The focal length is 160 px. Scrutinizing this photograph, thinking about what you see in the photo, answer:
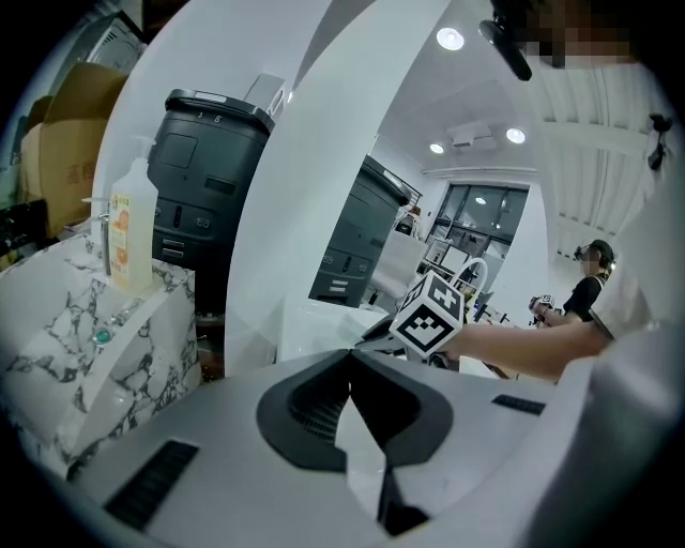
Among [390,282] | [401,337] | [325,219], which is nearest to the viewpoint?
[401,337]

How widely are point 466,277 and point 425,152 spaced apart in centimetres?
532.4

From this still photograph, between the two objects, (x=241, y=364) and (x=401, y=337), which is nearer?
(x=401, y=337)

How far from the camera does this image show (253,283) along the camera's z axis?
1.231ft

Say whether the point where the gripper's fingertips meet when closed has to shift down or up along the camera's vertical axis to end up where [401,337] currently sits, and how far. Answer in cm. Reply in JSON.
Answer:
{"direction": "down", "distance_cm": 3.2}

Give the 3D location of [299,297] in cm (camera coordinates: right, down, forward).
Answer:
(-12.6, 6.8, 43.1)

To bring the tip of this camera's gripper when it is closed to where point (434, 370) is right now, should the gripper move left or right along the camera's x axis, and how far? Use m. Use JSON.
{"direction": "right", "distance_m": 0.038}

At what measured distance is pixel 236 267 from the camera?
34.7cm

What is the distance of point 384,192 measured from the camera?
2.442ft

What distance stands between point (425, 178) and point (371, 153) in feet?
9.02

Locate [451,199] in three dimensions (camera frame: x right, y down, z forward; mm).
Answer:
(4327, -2969, 5589)

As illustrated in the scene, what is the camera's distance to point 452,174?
5.04m

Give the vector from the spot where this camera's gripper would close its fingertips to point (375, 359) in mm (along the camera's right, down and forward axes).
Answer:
(10, 0, -19)

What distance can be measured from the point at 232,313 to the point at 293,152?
0.43 meters

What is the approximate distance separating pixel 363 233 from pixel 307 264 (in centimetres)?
46.4

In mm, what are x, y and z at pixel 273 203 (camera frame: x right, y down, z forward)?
(-155, -149, 319)

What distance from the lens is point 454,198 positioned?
543.4 cm

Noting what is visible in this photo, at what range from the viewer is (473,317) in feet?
3.81

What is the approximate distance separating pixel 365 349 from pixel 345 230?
22.23 inches

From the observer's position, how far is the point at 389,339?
0.24m

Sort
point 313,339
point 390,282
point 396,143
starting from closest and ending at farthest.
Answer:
1. point 313,339
2. point 390,282
3. point 396,143

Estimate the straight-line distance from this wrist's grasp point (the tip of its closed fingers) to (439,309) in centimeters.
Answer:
11.5

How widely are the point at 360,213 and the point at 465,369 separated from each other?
0.76 metres

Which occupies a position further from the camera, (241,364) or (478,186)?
(478,186)

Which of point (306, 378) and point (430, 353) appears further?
point (430, 353)

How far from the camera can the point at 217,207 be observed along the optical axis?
520mm

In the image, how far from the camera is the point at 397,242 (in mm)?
1536
